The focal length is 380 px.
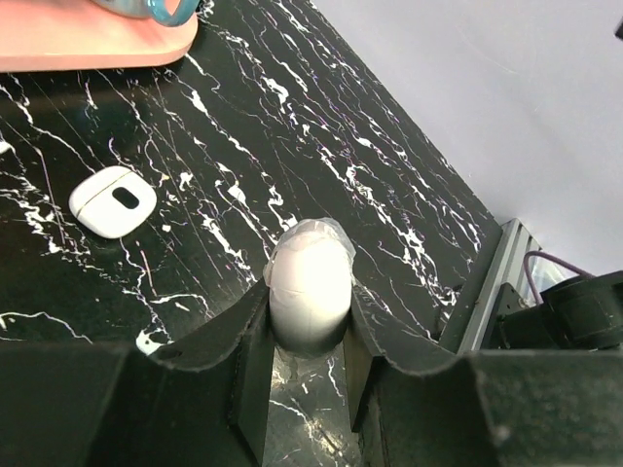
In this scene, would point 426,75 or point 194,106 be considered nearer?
point 194,106

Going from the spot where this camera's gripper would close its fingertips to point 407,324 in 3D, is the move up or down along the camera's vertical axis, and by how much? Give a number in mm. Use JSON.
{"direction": "down", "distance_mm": 74}

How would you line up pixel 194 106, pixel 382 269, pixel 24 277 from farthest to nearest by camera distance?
pixel 382 269, pixel 194 106, pixel 24 277

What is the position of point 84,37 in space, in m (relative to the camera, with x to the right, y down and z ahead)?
(-0.185, -0.162, 0.303)

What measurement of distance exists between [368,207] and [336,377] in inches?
8.49

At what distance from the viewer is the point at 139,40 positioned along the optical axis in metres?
0.337

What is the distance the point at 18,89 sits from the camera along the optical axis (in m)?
0.281

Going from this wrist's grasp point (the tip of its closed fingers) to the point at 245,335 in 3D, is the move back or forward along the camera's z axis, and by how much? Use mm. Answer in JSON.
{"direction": "back", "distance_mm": 57}

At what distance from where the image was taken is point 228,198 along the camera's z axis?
13.59 inches

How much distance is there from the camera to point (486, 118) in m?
0.664

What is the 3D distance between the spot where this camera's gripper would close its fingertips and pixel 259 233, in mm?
204

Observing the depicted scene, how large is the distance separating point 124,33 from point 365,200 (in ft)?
0.982

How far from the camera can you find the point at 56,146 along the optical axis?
277mm

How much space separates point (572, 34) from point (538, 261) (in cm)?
36.6

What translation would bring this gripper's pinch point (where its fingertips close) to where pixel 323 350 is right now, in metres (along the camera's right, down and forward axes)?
(0.005, 0.014, -0.039)

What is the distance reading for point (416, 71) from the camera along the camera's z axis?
688 mm

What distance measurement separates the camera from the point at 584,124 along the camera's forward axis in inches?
23.52

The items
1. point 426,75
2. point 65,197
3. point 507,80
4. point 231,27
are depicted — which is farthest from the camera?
point 426,75

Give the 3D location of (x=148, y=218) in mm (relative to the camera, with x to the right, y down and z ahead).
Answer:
(-127, -14, 291)

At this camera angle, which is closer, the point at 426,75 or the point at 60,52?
the point at 60,52

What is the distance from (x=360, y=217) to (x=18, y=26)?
34.4cm

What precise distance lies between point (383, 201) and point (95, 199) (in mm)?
334

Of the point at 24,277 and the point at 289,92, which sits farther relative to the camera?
the point at 289,92

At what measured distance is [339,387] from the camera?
317mm

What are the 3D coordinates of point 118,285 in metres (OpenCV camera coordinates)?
(-0.132, 0.033, 0.255)

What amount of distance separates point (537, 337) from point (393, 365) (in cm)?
45.5

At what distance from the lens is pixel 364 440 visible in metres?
0.103
